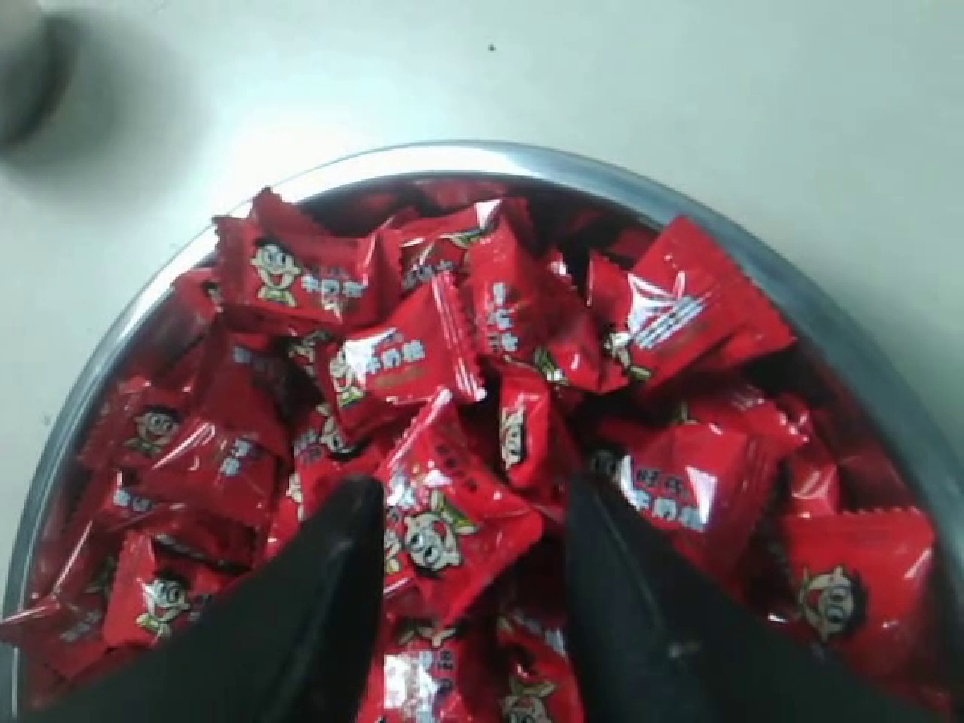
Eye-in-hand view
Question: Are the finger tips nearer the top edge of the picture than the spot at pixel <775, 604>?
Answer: Yes

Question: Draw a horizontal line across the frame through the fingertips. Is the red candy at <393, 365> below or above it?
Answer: Above

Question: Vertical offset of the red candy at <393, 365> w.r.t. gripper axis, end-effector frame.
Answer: Up by 0.008 m

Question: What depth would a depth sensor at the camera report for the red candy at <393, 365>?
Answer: Around 0.161 m

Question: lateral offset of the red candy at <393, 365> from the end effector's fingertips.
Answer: Left by 0.018 m

